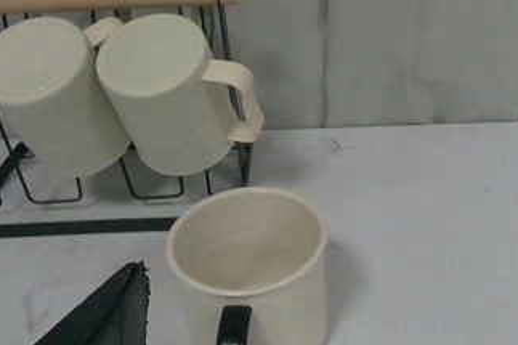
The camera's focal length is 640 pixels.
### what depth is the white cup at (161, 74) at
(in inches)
The distance between the lens and the white cup at (161, 74) is 16.3 inches.

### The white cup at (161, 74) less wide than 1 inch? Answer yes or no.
no

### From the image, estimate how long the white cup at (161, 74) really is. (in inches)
The overall length of the white cup at (161, 74) works out to 4.6 inches.

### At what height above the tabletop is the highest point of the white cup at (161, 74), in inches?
The top of the white cup at (161, 74) is 6.7 inches above the tabletop.

